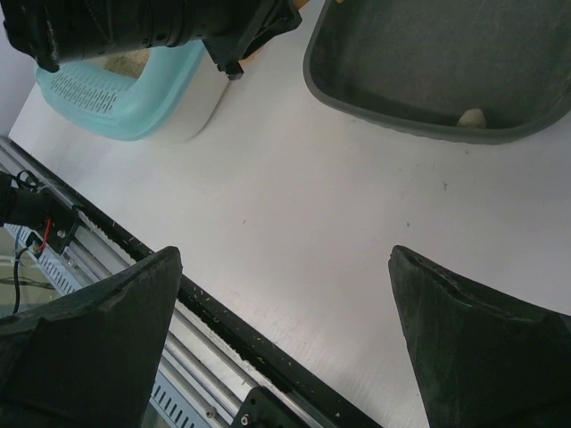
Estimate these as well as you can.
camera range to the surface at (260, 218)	434 mm
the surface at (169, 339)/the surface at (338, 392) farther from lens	the surface at (169, 339)
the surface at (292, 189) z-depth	422 mm
